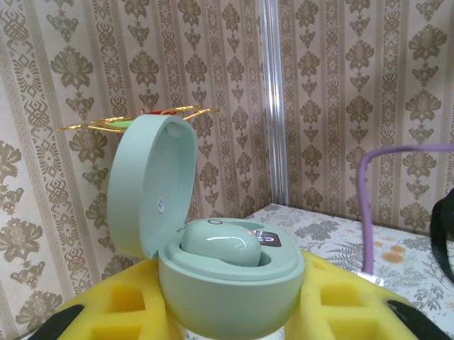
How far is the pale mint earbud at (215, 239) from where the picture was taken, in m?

approximately 0.068 m

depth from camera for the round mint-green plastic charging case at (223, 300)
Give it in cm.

approximately 5.7 cm

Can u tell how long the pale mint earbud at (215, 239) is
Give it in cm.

approximately 2.0 cm

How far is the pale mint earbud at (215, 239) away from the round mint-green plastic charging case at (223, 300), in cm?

approximately 1.5 cm

